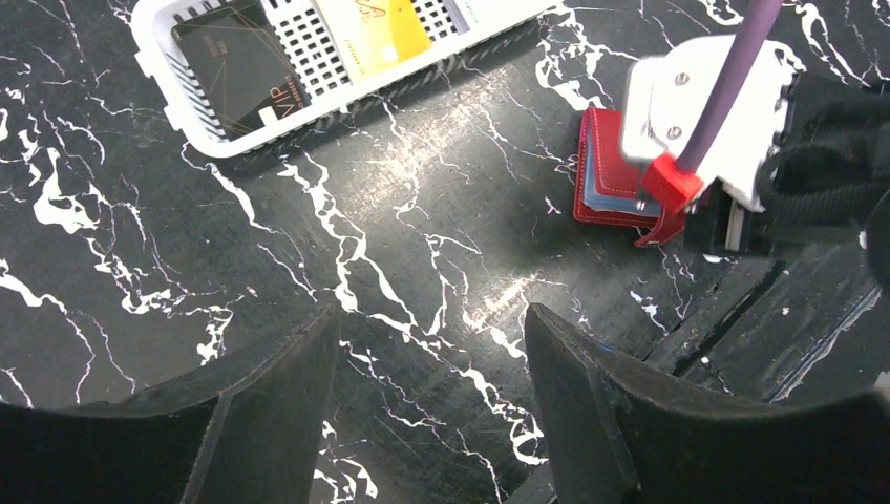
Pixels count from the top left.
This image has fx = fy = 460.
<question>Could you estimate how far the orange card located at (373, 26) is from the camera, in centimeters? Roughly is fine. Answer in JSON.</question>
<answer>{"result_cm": 29}</answer>
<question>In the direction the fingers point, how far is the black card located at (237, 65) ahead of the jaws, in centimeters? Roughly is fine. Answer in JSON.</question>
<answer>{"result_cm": 20}</answer>
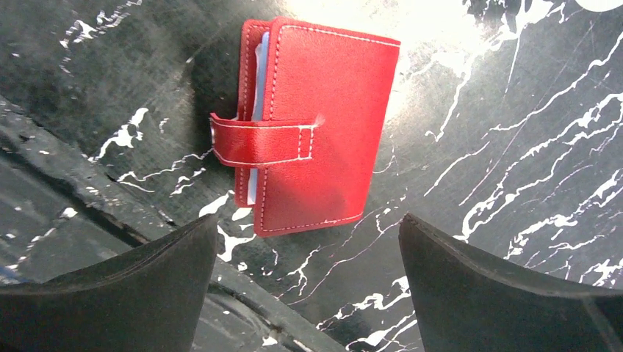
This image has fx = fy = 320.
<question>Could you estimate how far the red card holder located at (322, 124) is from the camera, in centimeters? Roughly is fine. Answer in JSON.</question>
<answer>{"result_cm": 16}</answer>
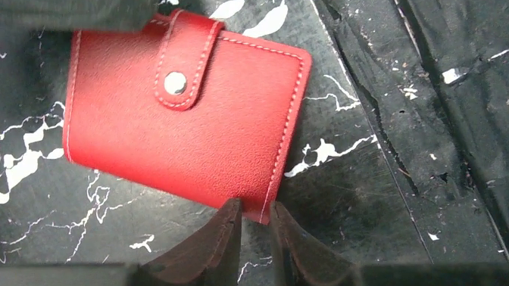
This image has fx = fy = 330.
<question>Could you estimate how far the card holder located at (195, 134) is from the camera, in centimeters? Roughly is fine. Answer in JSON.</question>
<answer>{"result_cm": 14}</answer>
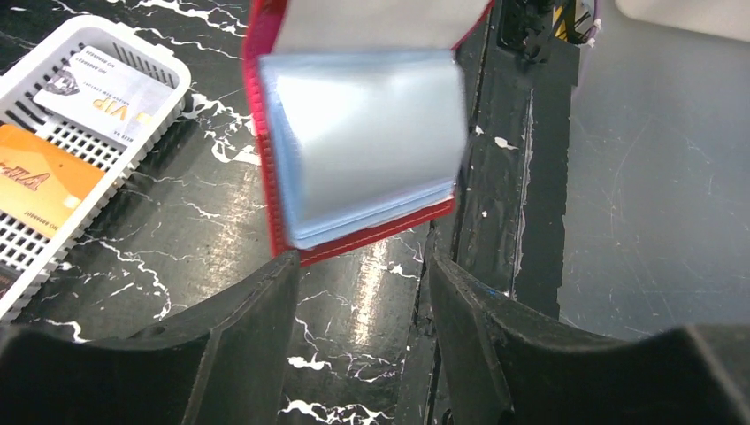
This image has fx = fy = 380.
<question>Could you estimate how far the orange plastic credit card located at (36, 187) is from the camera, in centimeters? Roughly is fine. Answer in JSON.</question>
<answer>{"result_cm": 28}</answer>
